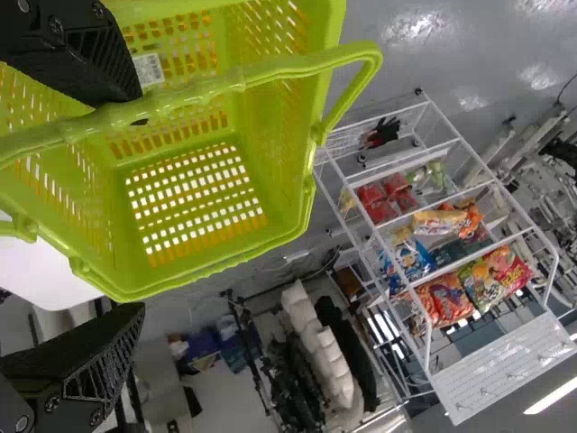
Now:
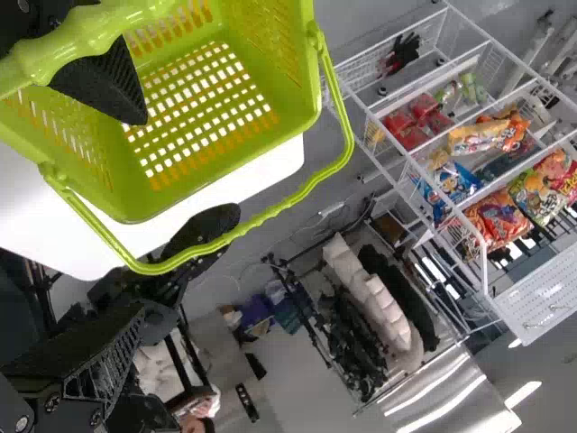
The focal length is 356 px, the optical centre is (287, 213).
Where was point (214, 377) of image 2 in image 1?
[148, 410]
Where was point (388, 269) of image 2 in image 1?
[341, 323]
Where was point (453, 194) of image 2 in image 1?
[410, 270]
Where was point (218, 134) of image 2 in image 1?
[214, 227]
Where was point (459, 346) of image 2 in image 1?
[398, 410]
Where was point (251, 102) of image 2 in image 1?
[247, 203]
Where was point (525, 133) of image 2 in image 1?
[479, 225]
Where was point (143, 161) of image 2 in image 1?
[145, 239]
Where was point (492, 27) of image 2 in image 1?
[465, 121]
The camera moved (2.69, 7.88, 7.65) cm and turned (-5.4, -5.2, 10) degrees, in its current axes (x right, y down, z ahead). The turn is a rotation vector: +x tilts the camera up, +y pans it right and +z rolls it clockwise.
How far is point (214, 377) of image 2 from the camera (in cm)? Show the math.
In image 1: (148, 410)
Lens distortion: small
With the camera's turn undone = (148, 410) rotated by (5.4, 5.2, -10) degrees = (220, 381)
Shift in x = 220 - 214 = 6 px, too small to triangulate
Estimated depth ≈ 348.2 cm
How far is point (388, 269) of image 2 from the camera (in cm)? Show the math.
In image 1: (341, 323)
Lens distortion: small
With the camera's turn undone = (341, 323) rotated by (5.4, 5.2, -10) degrees = (388, 275)
Shift in y = 275 - 269 = 6 px, too small to triangulate
Estimated depth ≈ 328.5 cm
